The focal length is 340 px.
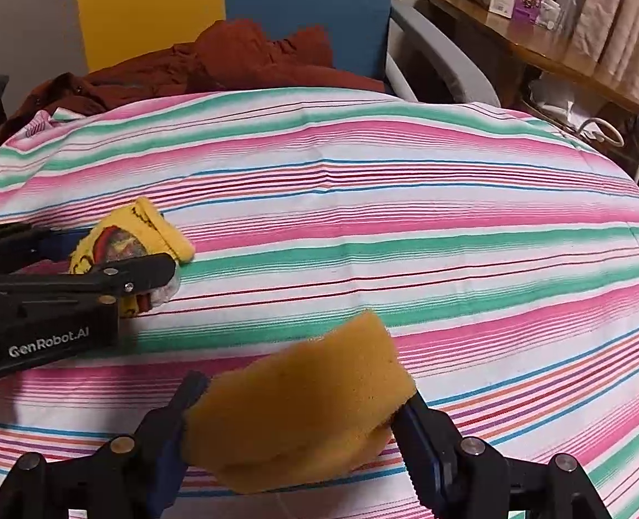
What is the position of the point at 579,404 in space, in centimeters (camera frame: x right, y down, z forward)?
(17.2, 8.8, 15.9)

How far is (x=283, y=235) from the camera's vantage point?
0.215m

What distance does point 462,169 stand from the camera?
0.265 meters

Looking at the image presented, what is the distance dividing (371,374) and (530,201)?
0.249m

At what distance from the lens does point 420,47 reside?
0.526 m

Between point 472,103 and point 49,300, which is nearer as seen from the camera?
point 49,300

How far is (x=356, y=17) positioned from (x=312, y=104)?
0.559 m

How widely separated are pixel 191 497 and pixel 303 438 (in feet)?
0.297

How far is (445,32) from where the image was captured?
85.5 centimetres

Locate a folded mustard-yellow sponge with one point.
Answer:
(298, 381)

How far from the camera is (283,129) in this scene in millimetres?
272

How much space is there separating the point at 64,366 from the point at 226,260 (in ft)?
0.402

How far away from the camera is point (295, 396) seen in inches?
3.63

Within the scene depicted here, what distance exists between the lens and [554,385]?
16.7 cm

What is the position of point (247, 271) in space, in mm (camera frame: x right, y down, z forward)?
(-42, 7, 200)

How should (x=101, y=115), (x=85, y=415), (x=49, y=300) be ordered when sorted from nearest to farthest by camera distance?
(x=49, y=300)
(x=85, y=415)
(x=101, y=115)

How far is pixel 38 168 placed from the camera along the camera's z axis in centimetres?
24.8

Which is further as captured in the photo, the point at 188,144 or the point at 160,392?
the point at 188,144
